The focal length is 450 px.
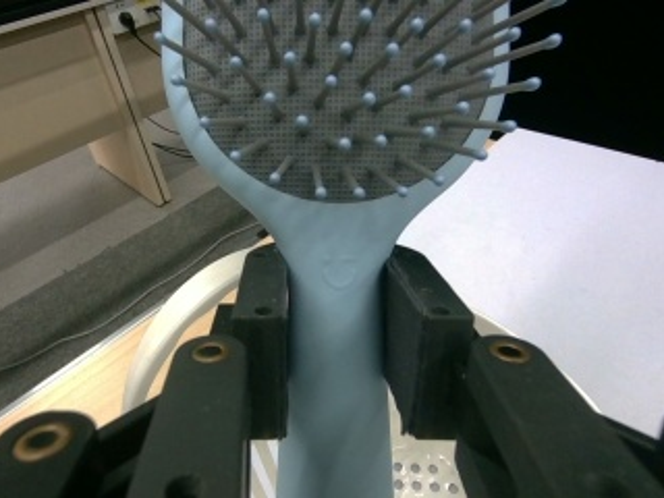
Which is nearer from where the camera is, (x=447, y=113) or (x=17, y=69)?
(x=447, y=113)

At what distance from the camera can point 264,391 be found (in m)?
0.079

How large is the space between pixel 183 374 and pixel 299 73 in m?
0.056

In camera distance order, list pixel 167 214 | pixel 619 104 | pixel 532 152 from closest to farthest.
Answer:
pixel 532 152
pixel 619 104
pixel 167 214

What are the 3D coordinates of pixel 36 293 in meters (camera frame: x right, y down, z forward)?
(-0.949, 0.143, 1.364)

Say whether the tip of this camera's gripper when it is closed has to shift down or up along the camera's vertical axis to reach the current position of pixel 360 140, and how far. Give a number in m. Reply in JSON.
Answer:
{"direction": "up", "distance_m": 0.028}

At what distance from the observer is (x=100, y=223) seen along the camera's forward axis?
64.27 inches

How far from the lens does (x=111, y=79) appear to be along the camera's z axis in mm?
1343

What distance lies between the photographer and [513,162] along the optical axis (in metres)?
0.446

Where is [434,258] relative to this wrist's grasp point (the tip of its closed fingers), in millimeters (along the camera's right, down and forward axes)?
(78, 0, 243)

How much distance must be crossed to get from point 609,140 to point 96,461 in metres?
0.925

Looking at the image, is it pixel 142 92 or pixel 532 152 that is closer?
pixel 532 152

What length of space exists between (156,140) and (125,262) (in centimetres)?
83.2

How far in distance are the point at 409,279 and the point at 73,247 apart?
5.645ft

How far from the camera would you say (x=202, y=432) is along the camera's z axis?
0.176ft

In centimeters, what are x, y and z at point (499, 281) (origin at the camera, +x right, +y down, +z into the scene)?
(11.9, 2.3, 33.3)

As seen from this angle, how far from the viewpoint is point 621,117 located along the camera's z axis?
77.5 centimetres

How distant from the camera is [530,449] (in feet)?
0.178

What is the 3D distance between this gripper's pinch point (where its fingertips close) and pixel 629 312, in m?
0.271

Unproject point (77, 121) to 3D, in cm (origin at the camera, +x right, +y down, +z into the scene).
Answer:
(-79.1, -39.7, 133.4)

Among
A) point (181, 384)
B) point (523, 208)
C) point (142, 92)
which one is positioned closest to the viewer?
point (181, 384)

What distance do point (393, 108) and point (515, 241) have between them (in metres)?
0.308

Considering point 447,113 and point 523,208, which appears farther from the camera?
point 523,208

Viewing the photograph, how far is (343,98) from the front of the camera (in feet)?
0.275

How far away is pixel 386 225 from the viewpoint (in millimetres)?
91

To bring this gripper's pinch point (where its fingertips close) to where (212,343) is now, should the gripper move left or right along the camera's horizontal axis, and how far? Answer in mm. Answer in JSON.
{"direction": "left", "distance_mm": 19}

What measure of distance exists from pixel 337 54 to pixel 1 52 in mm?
1449
